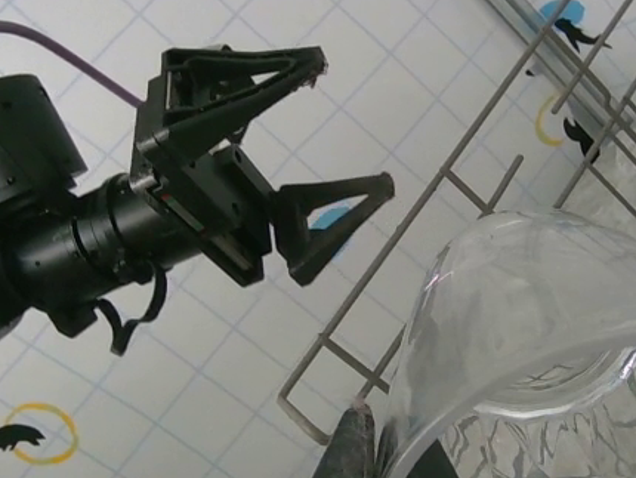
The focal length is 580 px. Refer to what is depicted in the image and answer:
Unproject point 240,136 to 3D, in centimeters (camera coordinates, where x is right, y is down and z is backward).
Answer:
(-4.3, -5.8, -33.2)

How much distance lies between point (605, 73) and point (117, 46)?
59.4cm

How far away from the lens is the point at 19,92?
310mm

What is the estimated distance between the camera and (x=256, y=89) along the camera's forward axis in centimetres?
25.8

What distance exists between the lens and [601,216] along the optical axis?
61.6 centimetres

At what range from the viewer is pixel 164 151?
25.6 cm

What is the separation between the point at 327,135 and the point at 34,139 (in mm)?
436

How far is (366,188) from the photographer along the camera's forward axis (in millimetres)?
341

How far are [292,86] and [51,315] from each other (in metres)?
0.192

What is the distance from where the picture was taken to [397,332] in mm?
741

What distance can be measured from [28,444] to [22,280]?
449mm

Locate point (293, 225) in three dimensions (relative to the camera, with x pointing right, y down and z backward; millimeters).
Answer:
(-14, -8, -350)

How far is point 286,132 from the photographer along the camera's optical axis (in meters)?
0.699

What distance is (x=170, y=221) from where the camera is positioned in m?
0.290

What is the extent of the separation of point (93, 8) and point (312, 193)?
0.443 metres

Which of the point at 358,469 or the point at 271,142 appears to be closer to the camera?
the point at 358,469

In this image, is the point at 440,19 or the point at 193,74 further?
the point at 440,19

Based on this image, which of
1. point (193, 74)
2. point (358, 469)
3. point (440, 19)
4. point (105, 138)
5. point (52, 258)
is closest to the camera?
point (358, 469)

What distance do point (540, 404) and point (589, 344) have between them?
89 millimetres

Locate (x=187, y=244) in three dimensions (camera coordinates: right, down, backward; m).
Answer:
(-0.067, 0.003, -0.309)

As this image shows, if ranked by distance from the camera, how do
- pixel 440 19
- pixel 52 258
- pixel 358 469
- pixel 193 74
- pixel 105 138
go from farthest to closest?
1. pixel 440 19
2. pixel 105 138
3. pixel 52 258
4. pixel 193 74
5. pixel 358 469

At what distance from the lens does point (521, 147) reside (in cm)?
75.3

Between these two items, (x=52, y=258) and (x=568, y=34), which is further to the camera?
(x=568, y=34)
